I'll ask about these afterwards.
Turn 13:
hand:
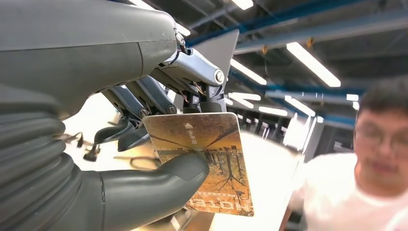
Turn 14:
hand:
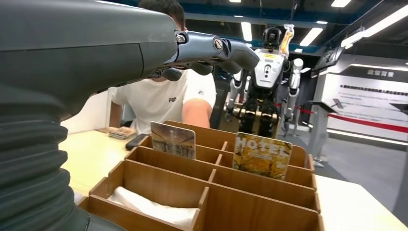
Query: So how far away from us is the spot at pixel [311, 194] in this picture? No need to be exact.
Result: 204 mm
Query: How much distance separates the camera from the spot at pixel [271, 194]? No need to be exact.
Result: 215 mm
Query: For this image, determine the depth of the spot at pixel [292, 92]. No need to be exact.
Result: 2022 mm
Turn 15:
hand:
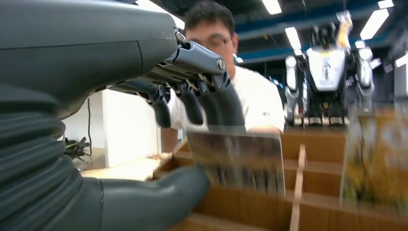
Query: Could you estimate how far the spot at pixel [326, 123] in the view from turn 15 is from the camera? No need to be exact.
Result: 1867 mm
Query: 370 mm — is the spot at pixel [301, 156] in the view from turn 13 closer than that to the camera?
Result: Nope
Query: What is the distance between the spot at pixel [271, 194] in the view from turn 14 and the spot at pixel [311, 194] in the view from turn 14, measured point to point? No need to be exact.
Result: 37 mm
